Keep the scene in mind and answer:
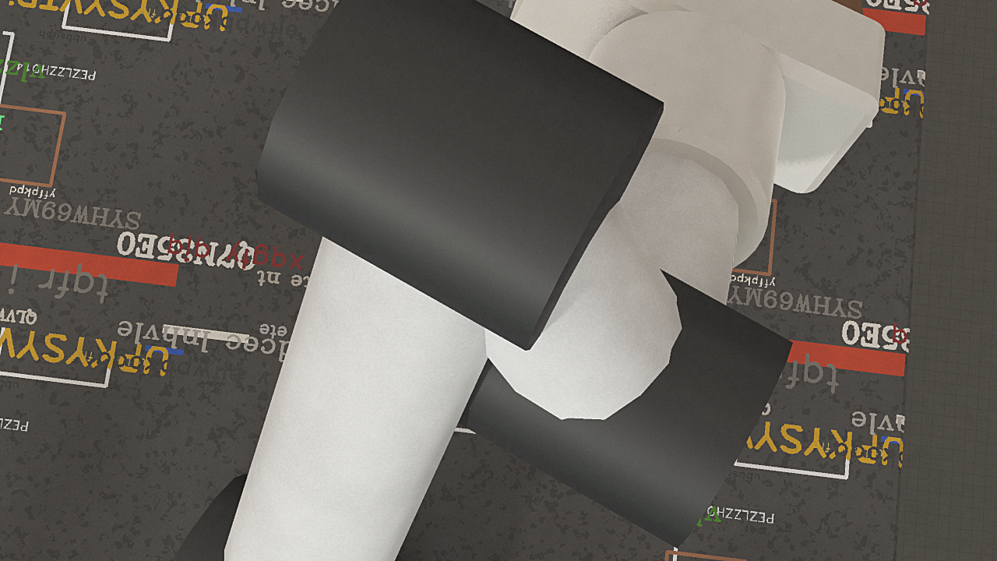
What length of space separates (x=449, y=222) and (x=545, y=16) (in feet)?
0.66

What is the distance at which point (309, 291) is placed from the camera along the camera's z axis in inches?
16.40

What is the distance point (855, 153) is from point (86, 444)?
15.30 inches

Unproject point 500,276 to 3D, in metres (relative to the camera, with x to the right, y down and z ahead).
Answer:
(0.000, -0.001, 0.356)

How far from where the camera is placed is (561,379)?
41.4 centimetres

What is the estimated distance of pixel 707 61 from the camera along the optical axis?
504 mm

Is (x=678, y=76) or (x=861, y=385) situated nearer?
(x=678, y=76)

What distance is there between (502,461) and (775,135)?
0.27m

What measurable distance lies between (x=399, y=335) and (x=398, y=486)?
0.07 meters

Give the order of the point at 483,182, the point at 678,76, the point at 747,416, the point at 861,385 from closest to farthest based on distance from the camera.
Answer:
the point at 483,182 < the point at 747,416 < the point at 678,76 < the point at 861,385

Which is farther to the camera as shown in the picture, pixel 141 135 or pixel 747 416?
pixel 141 135

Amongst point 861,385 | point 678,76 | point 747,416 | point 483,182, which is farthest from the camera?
point 861,385

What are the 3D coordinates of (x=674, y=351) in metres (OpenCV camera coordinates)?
(0.047, 0.019, 0.428)

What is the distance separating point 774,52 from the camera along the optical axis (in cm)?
53.3

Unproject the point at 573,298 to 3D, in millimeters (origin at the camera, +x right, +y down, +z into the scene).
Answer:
(18, 4, 392)

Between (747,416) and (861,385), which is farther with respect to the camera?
(861,385)

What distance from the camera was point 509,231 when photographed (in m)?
0.35

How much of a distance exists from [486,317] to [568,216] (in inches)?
1.42

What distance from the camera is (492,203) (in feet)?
1.15

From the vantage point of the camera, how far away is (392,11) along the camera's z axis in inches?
14.16

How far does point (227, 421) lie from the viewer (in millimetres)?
733

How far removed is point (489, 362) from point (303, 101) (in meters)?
0.11

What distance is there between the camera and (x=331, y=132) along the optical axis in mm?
355
